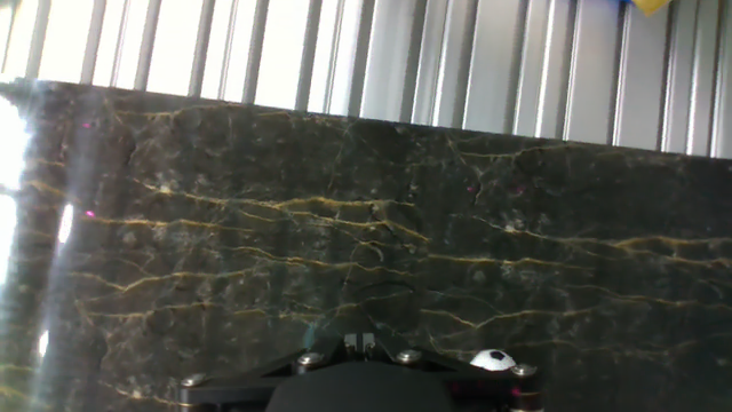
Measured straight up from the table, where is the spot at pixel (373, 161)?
Around 0.0 centimetres
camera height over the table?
Around 38.9 centimetres
